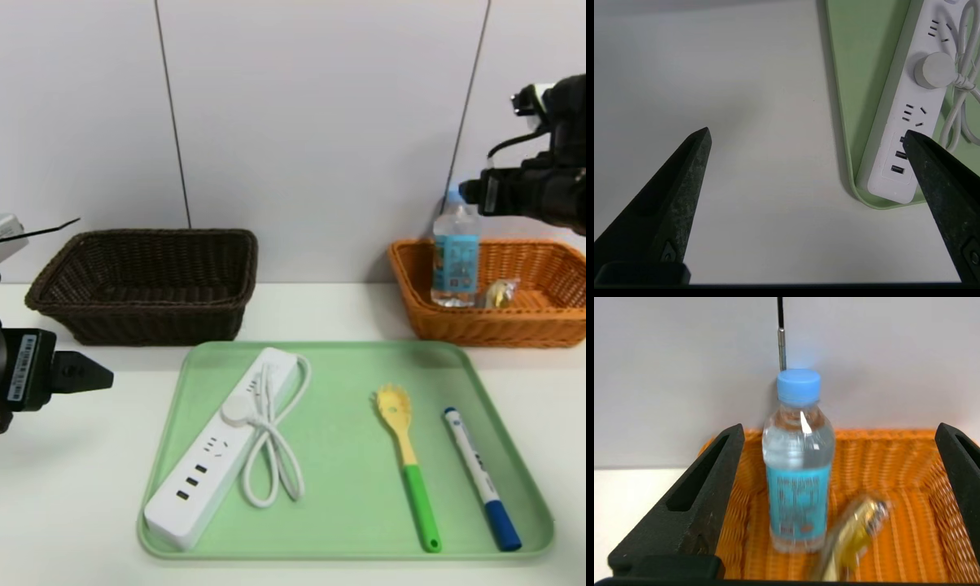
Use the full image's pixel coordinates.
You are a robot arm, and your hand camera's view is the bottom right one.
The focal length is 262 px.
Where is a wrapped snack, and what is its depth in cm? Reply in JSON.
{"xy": [854, 534], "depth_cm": 27.1}
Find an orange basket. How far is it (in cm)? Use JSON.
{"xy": [911, 466], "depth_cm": 31.4}
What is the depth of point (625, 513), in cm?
30.8
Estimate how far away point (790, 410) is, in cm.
21.8
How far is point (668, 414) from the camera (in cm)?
26.3
